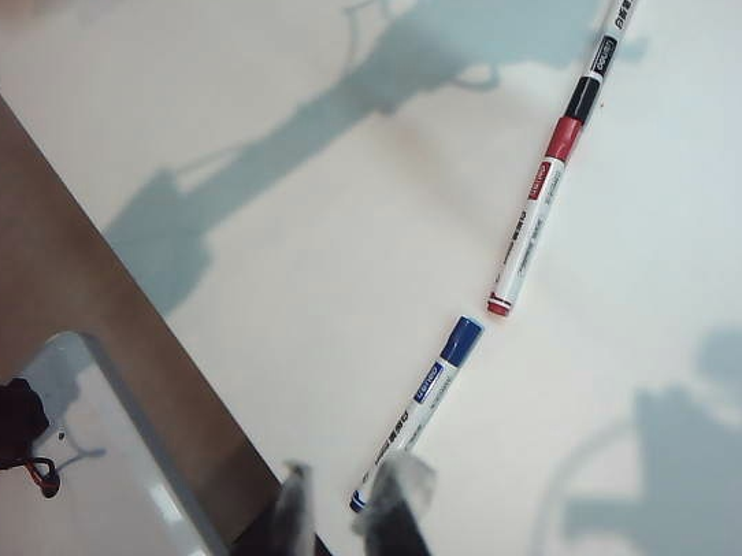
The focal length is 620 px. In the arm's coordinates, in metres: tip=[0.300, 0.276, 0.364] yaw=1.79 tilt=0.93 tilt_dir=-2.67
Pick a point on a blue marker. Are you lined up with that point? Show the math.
Blue marker: at (467, 330)
Where the gripper would land, going straight down: (558, 454)
Offset right in the picture ≈ -0.053 m
Offset up in the picture ≈ 0.076 m
Picture right, in the arm's axes = (cos(yaw), sin(yaw)) = (cos(1.79), sin(1.79)) = (-0.217, 0.976)
Picture up, in the arm's axes = (-sin(yaw), cos(yaw)) = (-0.976, -0.217)
Move = offset right * picture right + offset up * picture up = -0.053 * (-0.217, 0.976) + 0.076 * (-0.976, -0.217) = (-0.063, -0.068) m
Goal = tip + move = (0.300, 0.276) + (-0.063, -0.068) = (0.237, 0.208) m
Length of the move = sqrt((-0.063)^2 + (-0.068)^2) = 0.093 m
Lined up (within 0.02 m)? 0.093 >= 0.02, so no
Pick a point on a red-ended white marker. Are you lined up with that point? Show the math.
Red-ended white marker: at (546, 182)
Where the gripper would land, going straight down: (558, 454)
Offset right in the picture ≈ 0.005 m
Offset up in the picture ≈ 0.175 m
Picture right, in the arm's axes = (cos(yaw), sin(yaw)) = (cos(1.79), sin(1.79)) = (-0.217, 0.976)
Picture up, in the arm's axes = (-sin(yaw), cos(yaw)) = (-0.976, -0.217)
Move = offset right * picture right + offset up * picture up = 0.005 * (-0.217, 0.976) + 0.175 * (-0.976, -0.217) = (-0.172, -0.033) m
Goal = tip + move = (0.300, 0.276) + (-0.172, -0.033) = (0.128, 0.243) m
Length of the move = sqrt((-0.172)^2 + (-0.033)^2) = 0.175 m
Lined up (within 0.02 m)? 0.175 >= 0.02, so no
